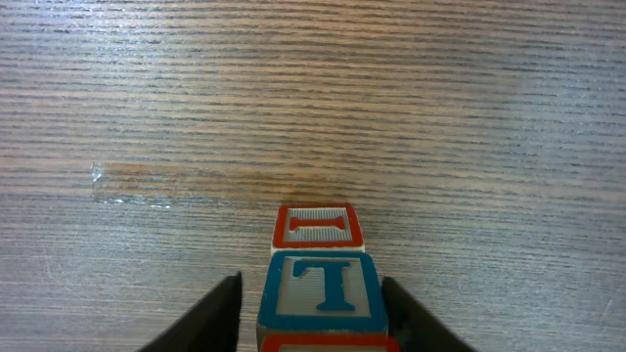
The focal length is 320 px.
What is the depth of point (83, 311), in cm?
15.0
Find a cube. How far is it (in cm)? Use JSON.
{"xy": [316, 228], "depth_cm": 11.0}
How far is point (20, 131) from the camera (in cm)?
11.8
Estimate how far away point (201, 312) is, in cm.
6.9
